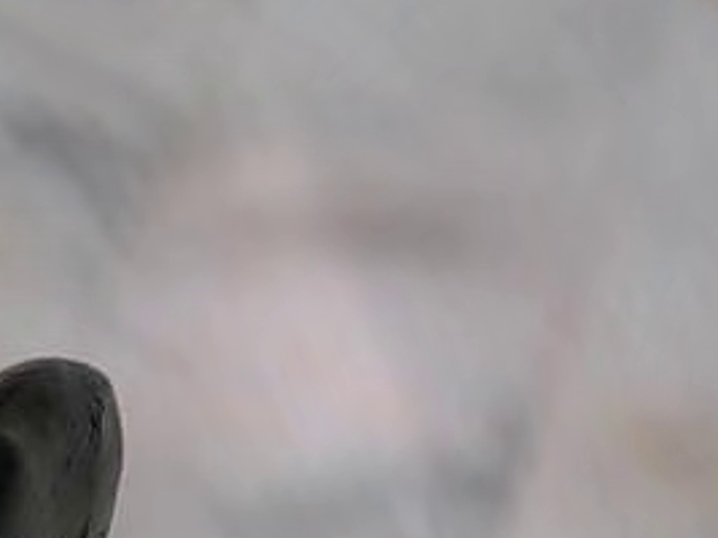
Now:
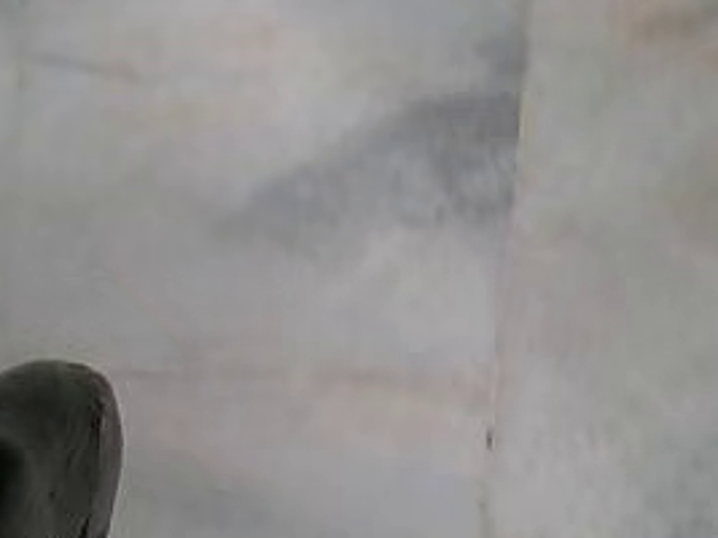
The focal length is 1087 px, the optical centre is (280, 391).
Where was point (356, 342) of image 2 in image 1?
out of view
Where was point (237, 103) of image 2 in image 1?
[268, 413]
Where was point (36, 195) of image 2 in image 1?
hidden
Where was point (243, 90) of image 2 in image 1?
[276, 402]
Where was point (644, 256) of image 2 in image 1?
out of view
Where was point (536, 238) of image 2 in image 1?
out of view
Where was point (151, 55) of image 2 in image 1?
[204, 351]
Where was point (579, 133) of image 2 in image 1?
[561, 517]
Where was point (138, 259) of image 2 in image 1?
[144, 528]
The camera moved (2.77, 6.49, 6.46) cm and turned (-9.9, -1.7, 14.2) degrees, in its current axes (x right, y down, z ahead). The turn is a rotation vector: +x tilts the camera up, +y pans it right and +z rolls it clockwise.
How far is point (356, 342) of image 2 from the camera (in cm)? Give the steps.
Same point in image 1: out of view, so can't triangulate
Depth by eye ≈ 65.3 cm
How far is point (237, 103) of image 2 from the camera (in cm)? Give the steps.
Same point in image 1: (268, 413)
Lens distortion: small
Corrected for the turn = (268, 413) rotated by (9.9, 1.7, -14.2) degrees = (282, 224)
Parallax in y = 224 - 103 = 121 px
Pixels from centre = 224 - 391 = -167 px
Depth = (focal length · move down - pixels from centre · move ahead) / parallax = (1087 · 6.49 - (-167) · 6.46) / 121 = (7054.63 - (-1078.82)) / 121 = 8133.45 / 121 = 67.2 cm
